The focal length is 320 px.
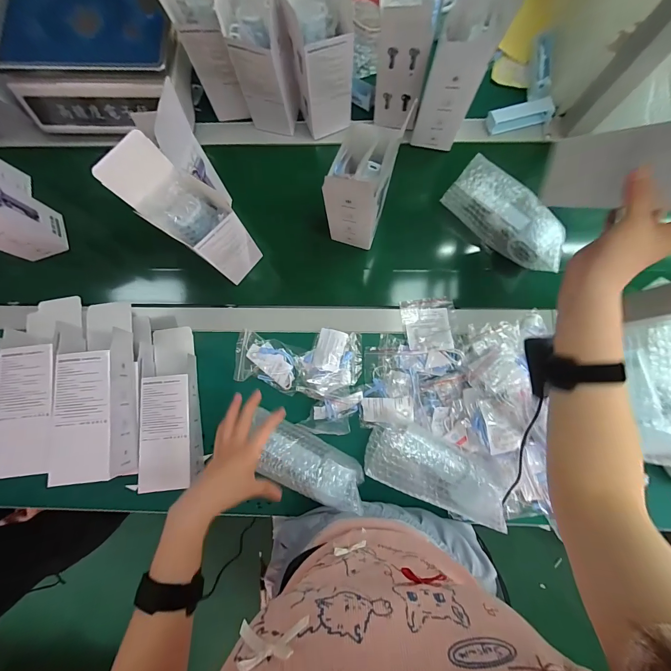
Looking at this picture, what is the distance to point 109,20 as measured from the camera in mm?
487

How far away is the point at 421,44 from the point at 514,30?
0.297 metres

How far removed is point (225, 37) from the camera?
1.408ft

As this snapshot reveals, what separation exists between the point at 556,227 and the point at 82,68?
77.7 cm

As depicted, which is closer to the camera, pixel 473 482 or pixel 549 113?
pixel 473 482

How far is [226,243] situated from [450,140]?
0.414 metres

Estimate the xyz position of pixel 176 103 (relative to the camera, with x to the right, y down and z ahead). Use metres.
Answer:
(-0.179, -0.262, 0.359)

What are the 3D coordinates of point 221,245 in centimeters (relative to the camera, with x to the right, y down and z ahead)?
(-16.0, -12.5, 44.5)

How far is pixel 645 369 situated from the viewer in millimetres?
423

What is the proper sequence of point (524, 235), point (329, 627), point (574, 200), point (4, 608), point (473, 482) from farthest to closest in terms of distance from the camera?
point (4, 608) → point (524, 235) → point (473, 482) → point (574, 200) → point (329, 627)

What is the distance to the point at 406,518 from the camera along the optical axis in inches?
17.07

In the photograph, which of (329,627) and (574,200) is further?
(574,200)

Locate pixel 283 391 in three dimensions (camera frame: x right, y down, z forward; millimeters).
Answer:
(-86, 93, 528)

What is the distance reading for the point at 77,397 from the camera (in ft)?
1.309

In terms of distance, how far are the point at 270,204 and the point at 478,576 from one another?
0.779m

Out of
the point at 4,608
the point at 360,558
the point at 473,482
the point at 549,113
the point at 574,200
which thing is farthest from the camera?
the point at 4,608

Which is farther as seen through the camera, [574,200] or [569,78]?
[569,78]

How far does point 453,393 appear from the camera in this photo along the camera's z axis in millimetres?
494

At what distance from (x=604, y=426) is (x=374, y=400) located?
0.279 metres

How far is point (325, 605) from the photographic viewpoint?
21.9 centimetres

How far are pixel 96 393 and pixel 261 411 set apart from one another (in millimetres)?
216

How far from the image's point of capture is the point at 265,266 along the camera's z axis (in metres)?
0.808

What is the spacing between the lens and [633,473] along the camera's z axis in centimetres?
28.6
